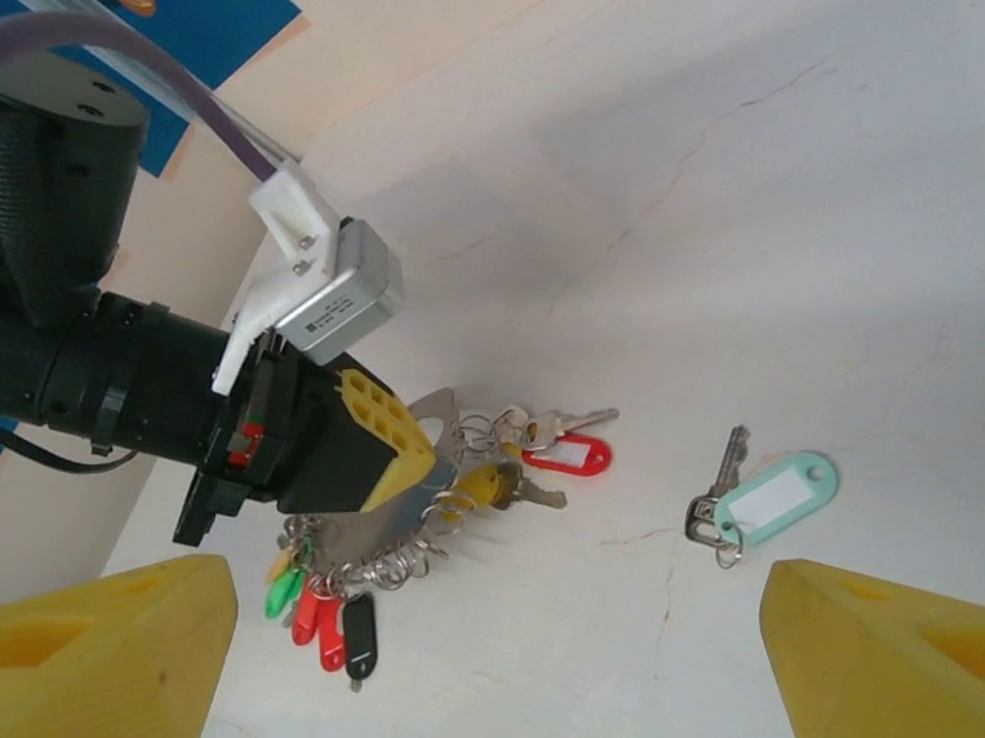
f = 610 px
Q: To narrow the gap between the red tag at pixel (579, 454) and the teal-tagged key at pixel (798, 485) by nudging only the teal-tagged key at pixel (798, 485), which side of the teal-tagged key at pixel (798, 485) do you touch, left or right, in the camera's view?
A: Right.
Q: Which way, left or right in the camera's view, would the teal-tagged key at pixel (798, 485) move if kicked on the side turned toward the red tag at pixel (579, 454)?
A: Right.
